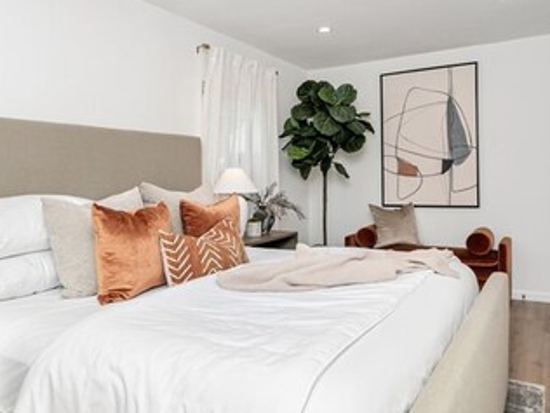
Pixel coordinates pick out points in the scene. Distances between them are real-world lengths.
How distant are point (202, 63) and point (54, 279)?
229 cm

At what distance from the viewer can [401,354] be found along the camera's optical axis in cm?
140

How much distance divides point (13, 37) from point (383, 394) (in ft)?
8.36

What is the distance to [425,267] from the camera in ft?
7.77

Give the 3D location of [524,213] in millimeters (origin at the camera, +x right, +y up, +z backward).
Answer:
(2344, -56, -4591)

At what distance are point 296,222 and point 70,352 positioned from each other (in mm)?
4006

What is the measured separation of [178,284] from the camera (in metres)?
2.14

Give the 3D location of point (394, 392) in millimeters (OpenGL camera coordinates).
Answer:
(299, -462, -1256)

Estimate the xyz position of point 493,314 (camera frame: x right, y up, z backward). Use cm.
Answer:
(93, -45, -210)

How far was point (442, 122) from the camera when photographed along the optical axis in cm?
485

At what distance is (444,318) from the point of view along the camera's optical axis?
5.96 feet

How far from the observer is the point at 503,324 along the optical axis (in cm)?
239

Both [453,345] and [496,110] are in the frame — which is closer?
[453,345]

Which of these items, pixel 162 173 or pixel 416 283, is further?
pixel 162 173

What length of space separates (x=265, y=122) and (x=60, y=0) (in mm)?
2192

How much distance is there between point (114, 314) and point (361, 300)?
855 mm

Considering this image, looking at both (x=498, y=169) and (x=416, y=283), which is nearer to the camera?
(x=416, y=283)

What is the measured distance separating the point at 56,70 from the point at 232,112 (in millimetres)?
1665

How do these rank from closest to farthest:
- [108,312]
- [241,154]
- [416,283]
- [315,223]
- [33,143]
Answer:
[108,312] → [416,283] → [33,143] → [241,154] → [315,223]

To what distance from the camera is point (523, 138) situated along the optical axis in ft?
14.9

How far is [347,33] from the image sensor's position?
421 cm

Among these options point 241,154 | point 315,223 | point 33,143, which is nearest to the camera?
point 33,143

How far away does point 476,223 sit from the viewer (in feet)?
15.7
